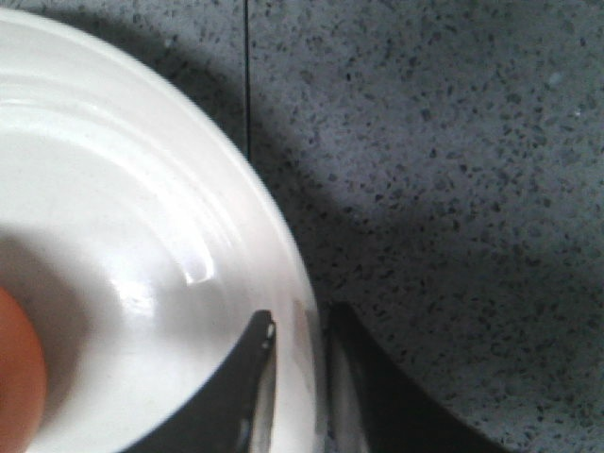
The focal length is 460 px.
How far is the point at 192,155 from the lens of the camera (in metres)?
0.126

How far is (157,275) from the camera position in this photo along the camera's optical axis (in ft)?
0.472

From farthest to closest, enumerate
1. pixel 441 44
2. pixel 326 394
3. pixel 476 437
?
pixel 441 44 > pixel 326 394 > pixel 476 437

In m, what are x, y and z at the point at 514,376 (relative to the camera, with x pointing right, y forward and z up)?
(0.066, 0.143, -0.049)

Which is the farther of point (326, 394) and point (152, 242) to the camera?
point (152, 242)

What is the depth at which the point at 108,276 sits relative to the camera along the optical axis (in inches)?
5.64

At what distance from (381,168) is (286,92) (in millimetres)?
37

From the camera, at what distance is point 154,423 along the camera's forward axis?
146 millimetres

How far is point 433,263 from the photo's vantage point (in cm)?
14.2

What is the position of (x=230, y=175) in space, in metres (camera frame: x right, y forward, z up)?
(-0.018, 0.119, 0.010)

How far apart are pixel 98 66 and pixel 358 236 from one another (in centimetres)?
8.6

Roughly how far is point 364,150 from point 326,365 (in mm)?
64

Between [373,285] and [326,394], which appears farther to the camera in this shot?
[373,285]

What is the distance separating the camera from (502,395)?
144mm

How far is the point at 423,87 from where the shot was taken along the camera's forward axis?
139 millimetres

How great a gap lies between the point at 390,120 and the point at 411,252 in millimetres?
41

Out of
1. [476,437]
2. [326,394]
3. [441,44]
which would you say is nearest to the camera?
[476,437]

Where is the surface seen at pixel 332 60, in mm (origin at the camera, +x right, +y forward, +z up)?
(10, 140, 46)

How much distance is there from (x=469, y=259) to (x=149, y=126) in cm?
10.1

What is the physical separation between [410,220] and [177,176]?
0.231 feet

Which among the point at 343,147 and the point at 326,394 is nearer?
the point at 326,394

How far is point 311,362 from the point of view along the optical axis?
0.116 m

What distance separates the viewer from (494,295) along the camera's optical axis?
0.465 ft
